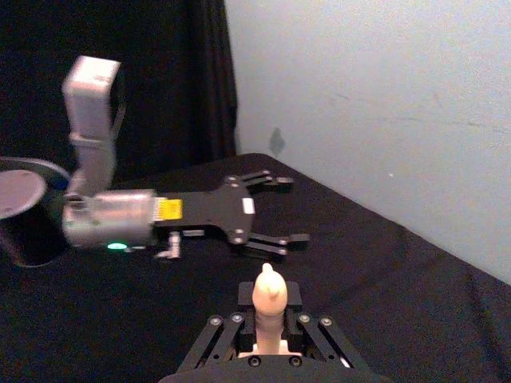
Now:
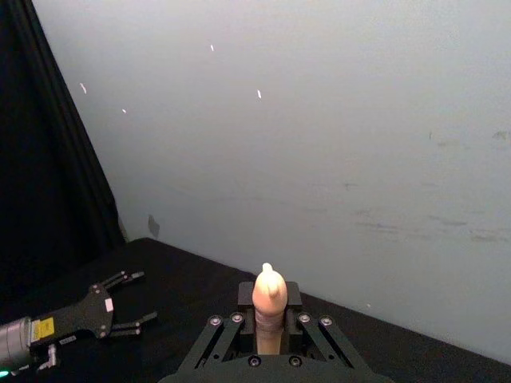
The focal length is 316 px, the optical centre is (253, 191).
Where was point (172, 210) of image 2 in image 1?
[310, 125]
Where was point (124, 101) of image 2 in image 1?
out of view
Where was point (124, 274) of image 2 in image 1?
[268, 174]
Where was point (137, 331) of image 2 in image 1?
[281, 251]
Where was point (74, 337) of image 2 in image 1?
[202, 233]
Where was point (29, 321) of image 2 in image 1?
[154, 195]
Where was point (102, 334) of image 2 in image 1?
[237, 240]
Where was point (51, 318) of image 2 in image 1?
[179, 200]
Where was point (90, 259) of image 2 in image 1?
[199, 163]
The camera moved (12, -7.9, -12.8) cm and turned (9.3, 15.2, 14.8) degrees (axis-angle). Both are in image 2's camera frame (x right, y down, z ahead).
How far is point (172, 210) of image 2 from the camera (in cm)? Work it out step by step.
Same point in image 1: (310, 125)
Lens distortion: small
Corrected for the turn = (310, 125) rotated by (-9.3, -15.2, -14.8) degrees = (214, 176)
Disparity in x = 214 − 172 = 42 px
Pixels from centre = 214 − 253 = -39 px
Depth = (focal length × move right − pixels from centre × move ahead) / disparity = (316 × 12 − (-39) × (-12.8)) / 42 = (3792 − 499.2) / 42 = 3292.8 / 42 = 78.4 cm
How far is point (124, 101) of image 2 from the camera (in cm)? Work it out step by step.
Same point in image 1: out of view, so can't triangulate
Depth by eye ≈ 73.8 cm
